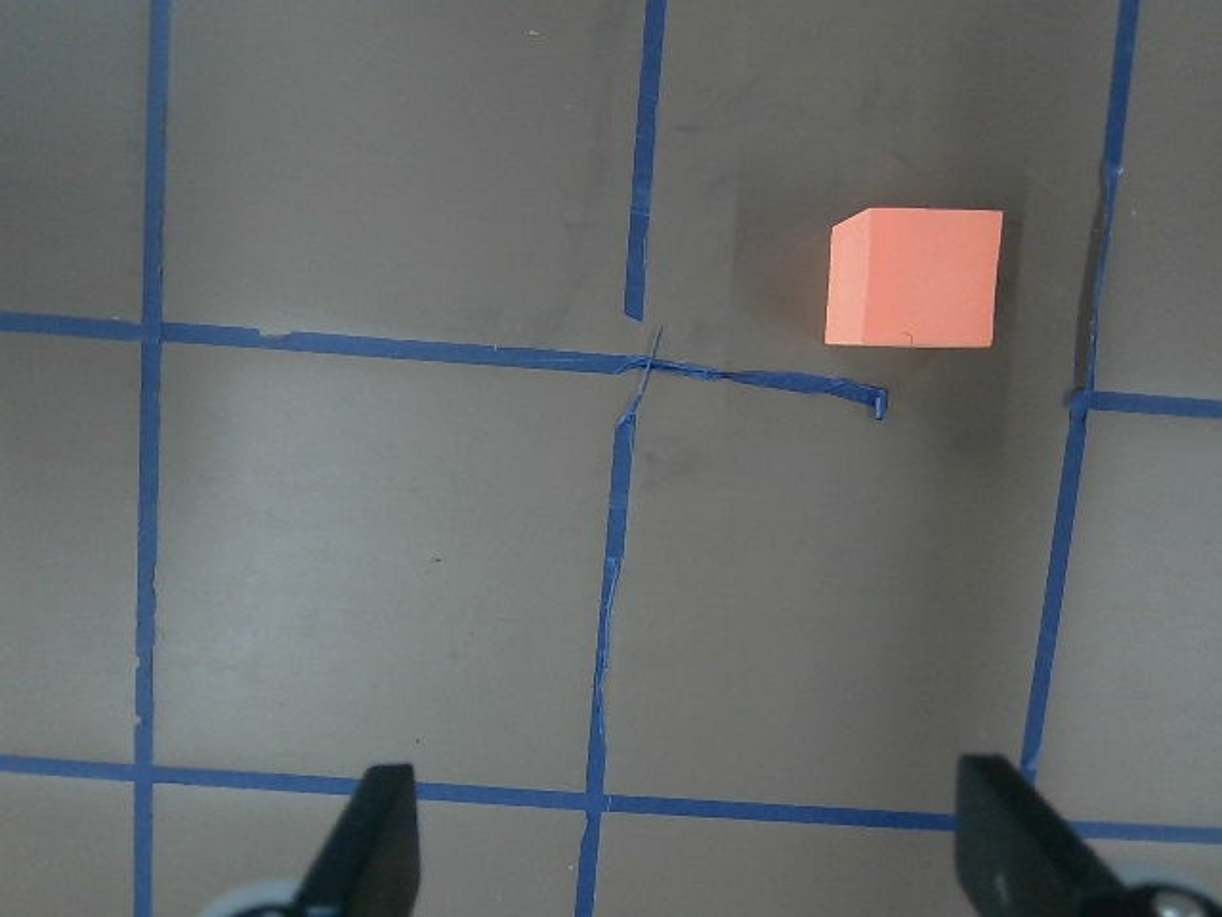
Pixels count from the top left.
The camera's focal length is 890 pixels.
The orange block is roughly 7.9 centimeters across.
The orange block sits 39.5 centimeters from the camera.
